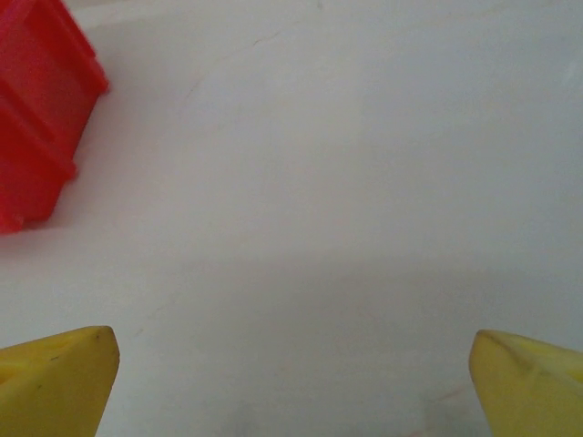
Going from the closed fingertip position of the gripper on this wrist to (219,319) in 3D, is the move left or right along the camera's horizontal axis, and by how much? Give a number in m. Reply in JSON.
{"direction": "left", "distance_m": 0.033}

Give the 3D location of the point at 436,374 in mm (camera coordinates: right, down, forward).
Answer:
(55, 59, 133)

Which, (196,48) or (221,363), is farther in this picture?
(196,48)

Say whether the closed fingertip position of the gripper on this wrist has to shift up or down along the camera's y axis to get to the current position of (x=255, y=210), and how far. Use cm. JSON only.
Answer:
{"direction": "up", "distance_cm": 3.8}

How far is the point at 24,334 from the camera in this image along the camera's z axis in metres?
0.170

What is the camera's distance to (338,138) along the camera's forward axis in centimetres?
20.9

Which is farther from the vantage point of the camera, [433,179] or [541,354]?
[433,179]

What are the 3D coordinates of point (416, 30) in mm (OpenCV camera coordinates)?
(92, -137, 258)

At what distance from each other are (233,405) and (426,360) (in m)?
0.077

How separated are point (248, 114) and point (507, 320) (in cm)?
18.4

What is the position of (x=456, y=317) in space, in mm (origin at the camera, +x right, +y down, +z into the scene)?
(67, 40, 143)

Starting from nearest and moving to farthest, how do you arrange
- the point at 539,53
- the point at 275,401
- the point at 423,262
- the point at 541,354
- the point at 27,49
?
the point at 541,354, the point at 275,401, the point at 423,262, the point at 27,49, the point at 539,53

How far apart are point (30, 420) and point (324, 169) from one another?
0.531 ft

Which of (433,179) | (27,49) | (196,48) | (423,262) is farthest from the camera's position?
(196,48)

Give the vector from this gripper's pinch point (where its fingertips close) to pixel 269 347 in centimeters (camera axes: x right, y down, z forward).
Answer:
(-1.0, 2.0, 5.5)

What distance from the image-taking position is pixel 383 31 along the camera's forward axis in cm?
26.4

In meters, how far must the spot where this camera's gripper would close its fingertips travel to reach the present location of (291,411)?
0.056

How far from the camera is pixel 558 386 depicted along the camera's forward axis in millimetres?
65

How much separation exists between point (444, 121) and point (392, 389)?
148mm

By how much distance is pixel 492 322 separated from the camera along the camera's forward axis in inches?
5.52

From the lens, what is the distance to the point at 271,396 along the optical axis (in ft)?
0.453

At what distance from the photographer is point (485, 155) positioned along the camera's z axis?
0.186m

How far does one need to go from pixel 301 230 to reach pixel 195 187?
71 mm

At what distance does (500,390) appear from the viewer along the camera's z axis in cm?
8.2

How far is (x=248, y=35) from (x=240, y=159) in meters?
0.138

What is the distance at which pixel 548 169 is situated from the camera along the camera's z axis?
0.575ft

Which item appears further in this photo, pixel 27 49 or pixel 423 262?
pixel 27 49
